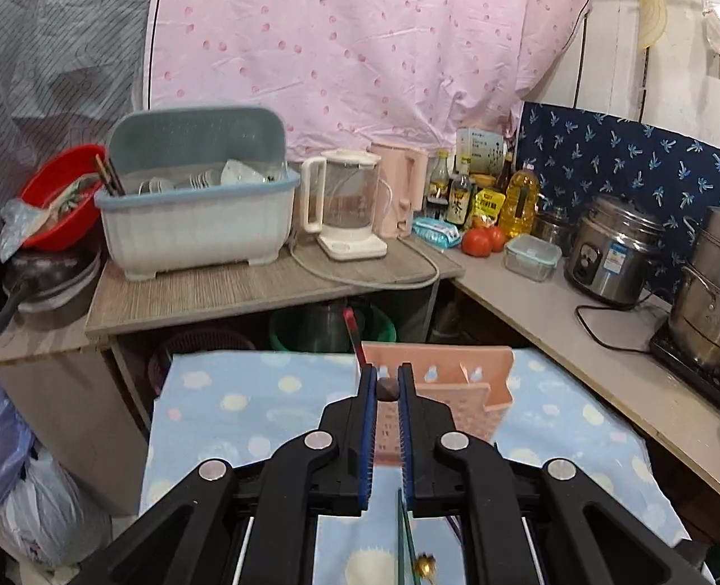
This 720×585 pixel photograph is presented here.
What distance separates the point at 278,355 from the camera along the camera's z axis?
55.7cm

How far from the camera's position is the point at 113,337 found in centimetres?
52.1

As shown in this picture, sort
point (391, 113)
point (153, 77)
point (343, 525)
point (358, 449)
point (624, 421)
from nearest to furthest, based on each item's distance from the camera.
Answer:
1. point (358, 449)
2. point (343, 525)
3. point (624, 421)
4. point (153, 77)
5. point (391, 113)

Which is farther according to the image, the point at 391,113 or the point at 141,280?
the point at 391,113

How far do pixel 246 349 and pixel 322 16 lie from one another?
875 mm

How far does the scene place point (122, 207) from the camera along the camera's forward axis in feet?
1.574

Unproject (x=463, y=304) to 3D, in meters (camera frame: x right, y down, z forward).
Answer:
(0.288, 0.035, 0.939)

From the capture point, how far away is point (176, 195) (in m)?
0.512

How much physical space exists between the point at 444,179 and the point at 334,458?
1.167 m

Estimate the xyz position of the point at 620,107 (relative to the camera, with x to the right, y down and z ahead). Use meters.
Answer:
(0.905, -0.654, 0.827)

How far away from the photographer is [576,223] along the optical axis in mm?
1046

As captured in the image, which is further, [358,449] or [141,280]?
[141,280]

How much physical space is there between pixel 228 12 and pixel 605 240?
1.072 meters

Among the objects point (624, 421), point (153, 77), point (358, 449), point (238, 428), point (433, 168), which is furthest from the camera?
point (433, 168)

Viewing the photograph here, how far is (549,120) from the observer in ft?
3.366

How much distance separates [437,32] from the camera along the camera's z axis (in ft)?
2.738

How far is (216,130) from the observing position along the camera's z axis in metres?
0.664

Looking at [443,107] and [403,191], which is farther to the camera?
[443,107]

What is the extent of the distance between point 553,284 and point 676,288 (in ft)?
1.558

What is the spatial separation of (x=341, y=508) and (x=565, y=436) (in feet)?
1.660

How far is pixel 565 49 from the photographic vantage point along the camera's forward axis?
93.3 cm

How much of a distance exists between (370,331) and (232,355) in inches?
18.50

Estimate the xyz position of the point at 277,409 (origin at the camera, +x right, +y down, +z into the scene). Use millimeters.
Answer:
(-116, 163, 454)
